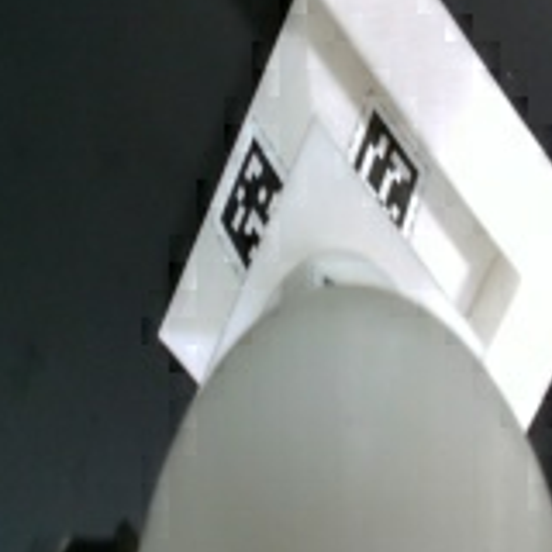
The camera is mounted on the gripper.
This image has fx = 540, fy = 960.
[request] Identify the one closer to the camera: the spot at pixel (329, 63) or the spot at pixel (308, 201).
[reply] the spot at pixel (308, 201)
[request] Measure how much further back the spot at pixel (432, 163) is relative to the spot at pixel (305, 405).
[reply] 11.2 cm
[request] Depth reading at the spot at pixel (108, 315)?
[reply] 20.5 cm
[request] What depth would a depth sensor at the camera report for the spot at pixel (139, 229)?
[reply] 20.0 cm
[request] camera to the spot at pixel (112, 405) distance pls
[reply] 20.9 cm
